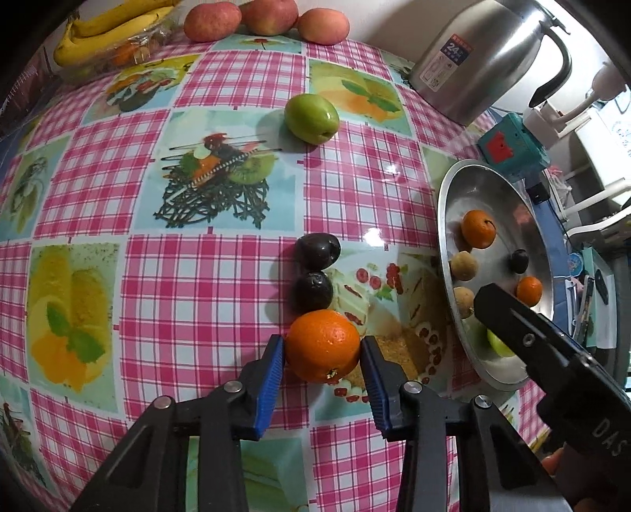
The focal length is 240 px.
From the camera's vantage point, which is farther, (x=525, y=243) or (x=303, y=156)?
(x=525, y=243)

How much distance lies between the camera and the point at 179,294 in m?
0.13

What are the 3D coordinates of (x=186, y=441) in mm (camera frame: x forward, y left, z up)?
(60, 46, -57)

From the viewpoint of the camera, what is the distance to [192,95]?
15.3cm

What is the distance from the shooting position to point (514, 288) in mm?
219

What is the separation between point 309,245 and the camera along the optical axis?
13.6cm

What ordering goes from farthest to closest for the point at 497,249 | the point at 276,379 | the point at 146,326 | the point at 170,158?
the point at 497,249 → the point at 170,158 → the point at 146,326 → the point at 276,379

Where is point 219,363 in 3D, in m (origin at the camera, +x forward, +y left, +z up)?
(0.128, 0.059, -0.051)

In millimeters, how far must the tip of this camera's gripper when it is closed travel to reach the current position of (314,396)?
41

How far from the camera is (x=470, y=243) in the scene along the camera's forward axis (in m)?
0.19

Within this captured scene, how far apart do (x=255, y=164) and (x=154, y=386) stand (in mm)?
166

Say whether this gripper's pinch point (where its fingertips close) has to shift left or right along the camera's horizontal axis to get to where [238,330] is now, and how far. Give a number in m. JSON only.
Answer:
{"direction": "left", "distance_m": 0.048}

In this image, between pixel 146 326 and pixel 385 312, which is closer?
pixel 146 326

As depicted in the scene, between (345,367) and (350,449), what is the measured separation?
79 millimetres

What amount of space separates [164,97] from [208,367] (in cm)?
24.0

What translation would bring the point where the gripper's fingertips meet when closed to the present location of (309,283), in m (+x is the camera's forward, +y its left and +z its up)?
(0.001, 0.005, 0.032)

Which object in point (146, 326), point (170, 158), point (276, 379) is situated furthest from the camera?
point (170, 158)

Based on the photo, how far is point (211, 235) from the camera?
0.14m

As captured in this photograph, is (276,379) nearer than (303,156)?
Yes

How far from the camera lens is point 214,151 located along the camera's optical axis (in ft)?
0.50

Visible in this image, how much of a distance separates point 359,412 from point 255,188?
0.554 feet

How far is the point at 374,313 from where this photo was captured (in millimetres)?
162

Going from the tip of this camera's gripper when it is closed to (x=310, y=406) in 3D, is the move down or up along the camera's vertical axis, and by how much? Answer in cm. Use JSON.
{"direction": "down", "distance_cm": 4.6}

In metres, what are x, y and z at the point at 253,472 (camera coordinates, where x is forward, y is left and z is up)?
(0.114, 0.043, -0.126)

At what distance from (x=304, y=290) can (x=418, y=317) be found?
0.310 ft

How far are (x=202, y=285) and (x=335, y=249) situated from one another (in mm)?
83

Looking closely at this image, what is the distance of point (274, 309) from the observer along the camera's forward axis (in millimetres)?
144
